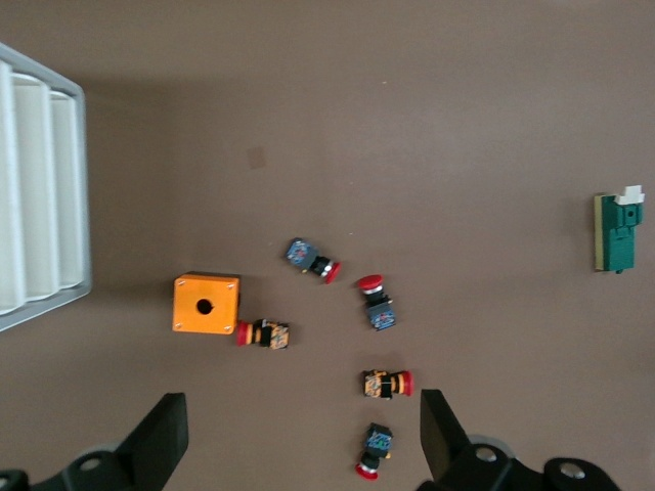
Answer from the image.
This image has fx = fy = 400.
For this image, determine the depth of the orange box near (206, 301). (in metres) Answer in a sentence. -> In camera coordinates, the orange box near (206, 301) has a depth of 0.531 metres.
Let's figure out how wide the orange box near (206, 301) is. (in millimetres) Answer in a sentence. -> To grasp the orange box near (206, 301), the gripper must open about 82 millimetres.
